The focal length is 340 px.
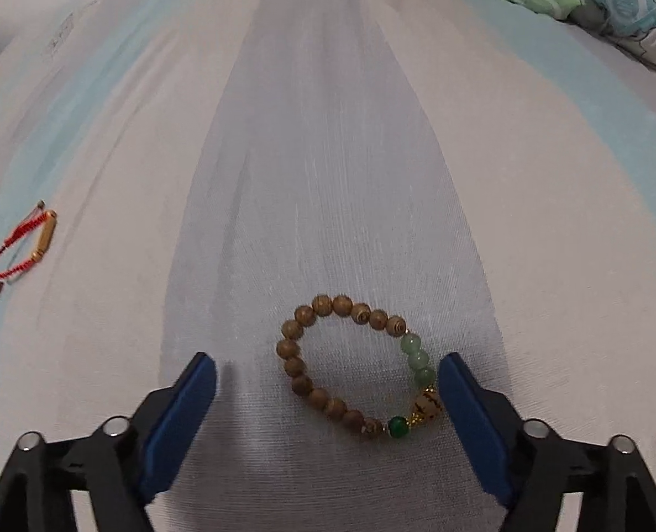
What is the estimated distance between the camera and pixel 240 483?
0.363ft

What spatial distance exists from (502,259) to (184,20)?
49.0 centimetres

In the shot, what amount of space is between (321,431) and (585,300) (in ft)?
0.450

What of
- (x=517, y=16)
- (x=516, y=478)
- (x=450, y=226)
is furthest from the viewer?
(x=517, y=16)

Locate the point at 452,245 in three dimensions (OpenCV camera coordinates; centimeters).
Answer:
(5.8, -1.0, 15.2)

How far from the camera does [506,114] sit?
0.654ft

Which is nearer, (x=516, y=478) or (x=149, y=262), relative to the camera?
(x=516, y=478)

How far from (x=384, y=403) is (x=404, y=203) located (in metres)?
0.096

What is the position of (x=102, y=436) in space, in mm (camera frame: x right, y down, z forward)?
(-54, 41, 61)

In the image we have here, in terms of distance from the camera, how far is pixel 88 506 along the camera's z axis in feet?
0.330

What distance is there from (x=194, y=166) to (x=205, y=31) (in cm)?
26.6

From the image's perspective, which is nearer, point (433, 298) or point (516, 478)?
point (516, 478)

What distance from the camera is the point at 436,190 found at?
16.9 centimetres

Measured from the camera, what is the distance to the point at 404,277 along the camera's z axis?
0.147 m

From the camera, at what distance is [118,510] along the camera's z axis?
4.1cm

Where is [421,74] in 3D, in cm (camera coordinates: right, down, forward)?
(7.2, -15.0, 22.9)

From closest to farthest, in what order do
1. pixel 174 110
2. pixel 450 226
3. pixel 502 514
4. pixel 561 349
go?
pixel 502 514
pixel 561 349
pixel 450 226
pixel 174 110

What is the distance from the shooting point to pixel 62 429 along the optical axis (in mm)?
120

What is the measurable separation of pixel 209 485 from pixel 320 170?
16.4 centimetres

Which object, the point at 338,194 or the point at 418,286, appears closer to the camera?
the point at 418,286

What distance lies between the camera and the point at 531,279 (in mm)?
140

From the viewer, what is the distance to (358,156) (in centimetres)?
18.5

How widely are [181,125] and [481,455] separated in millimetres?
261
